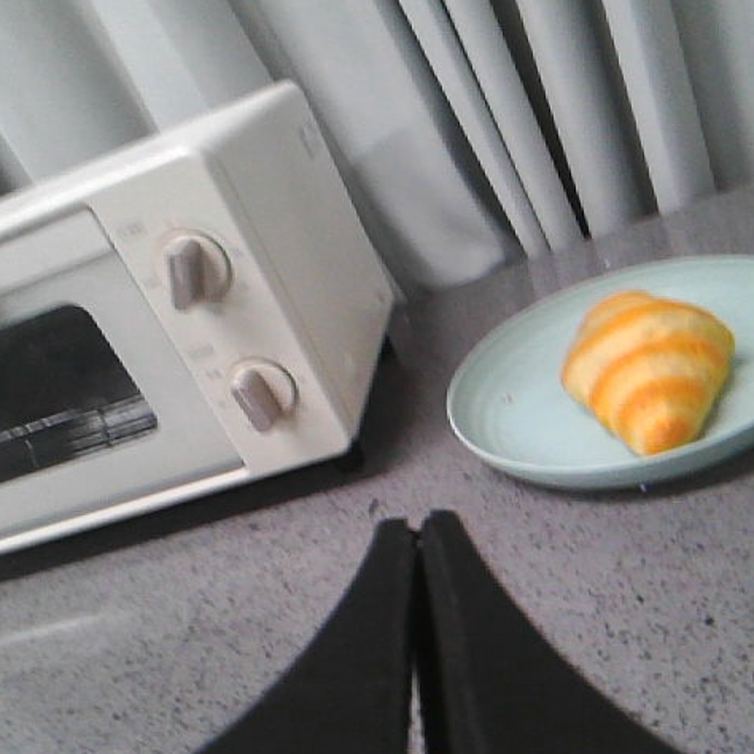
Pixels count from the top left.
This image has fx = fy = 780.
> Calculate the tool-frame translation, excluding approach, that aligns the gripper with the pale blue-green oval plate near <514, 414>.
right: 55 mm, then down: 110 mm
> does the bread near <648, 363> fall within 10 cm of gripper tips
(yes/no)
no
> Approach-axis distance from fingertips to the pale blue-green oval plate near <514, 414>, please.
299 mm
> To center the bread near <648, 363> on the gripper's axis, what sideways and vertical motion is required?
right: 107 mm, then down: 56 mm
